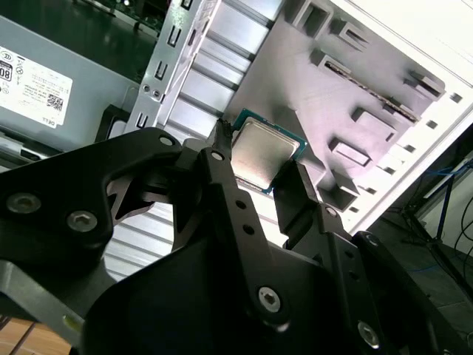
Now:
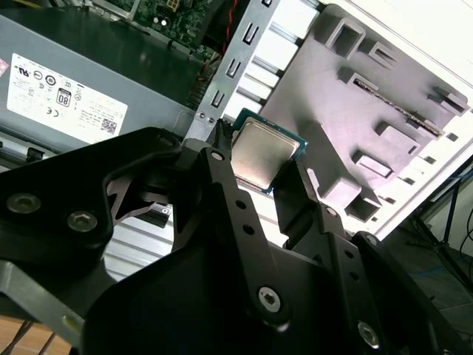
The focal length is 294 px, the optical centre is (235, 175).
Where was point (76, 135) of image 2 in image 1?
[22, 112]
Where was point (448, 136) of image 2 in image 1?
[427, 124]
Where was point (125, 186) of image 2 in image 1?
on the gripper
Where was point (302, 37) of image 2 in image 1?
[272, 19]
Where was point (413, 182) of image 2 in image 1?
[393, 171]
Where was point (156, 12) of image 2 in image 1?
out of view
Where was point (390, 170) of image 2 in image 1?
[368, 158]
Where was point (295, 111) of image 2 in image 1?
[268, 97]
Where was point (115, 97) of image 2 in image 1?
[59, 71]
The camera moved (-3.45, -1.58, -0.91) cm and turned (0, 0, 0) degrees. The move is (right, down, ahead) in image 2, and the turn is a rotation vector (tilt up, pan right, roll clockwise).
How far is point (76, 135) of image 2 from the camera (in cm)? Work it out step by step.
In image 1: (22, 112)
Lens distortion: small
Without the rotation = (22, 112) rotated by (0, 0, 0) degrees = (22, 112)
Parallax in x = 22 - 76 = -54 px
Pixels from centre = 22 - 235 = -213 px
Depth = (focal length × move right - pixels from centre × move ahead) / parallax = (294 × (-3.45) - (-213) × (-0.91)) / (-54) = (-1014.3 - 193.83) / (-54) = -1208.13 / (-54) = 22.4 cm
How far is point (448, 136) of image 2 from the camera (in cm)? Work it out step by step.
In image 1: (427, 124)
Lens distortion: small
Without the rotation = (427, 124) rotated by (0, 0, 0) degrees = (427, 124)
Parallax in x = 427 - 448 = -21 px
Pixels from centre = 427 - 235 = 192 px
Depth = (focal length × move right - pixels from centre × move ahead) / parallax = (294 × (-3.45) - 192 × (-0.91)) / (-21) = (-1014.3 - (-174.72)) / (-21) = -839.58 / (-21) = 40.0 cm
